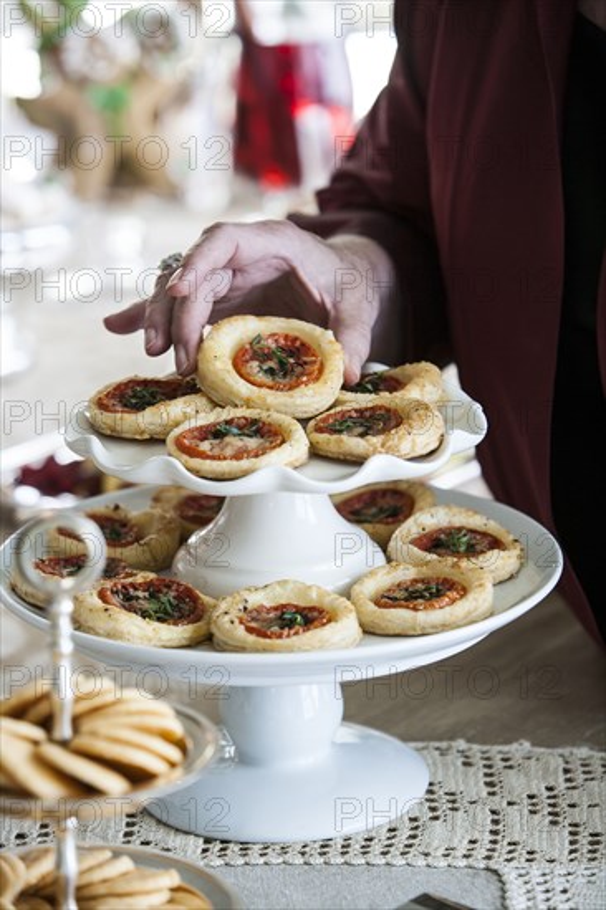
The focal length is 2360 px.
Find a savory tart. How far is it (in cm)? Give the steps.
Position in the image: (283, 619)
Edge pixels: (211, 619), (356, 619)
Apparent size = 356 - 211 = 145 px
Actual size ≈ 7.6 cm
Distance = focal length × actual size / apparent size = 2360 × 7.6 / 145 = 123.7 cm
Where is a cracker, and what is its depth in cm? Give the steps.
Position in the image: (138, 723)
Edge pixels: (83, 718), (182, 728)
Apparent size = √((182 - 83)² + (728 - 718)²) = 100 px
Actual size ≈ 4.3 cm
Distance = focal length × actual size / apparent size = 2360 × 4.3 / 100 = 101.5 cm
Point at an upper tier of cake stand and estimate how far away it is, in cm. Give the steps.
Position in the image: (277, 477)
Edge pixels: (78, 454), (482, 437)
Apparent size = √((482 - 78)² + (454 - 437)²) = 404 px
Actual size ≈ 21.3 cm
Distance = focal length × actual size / apparent size = 2360 × 21.3 / 404 = 124.4 cm
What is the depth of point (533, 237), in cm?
152.1
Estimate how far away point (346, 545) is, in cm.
132.1
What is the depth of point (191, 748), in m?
1.024
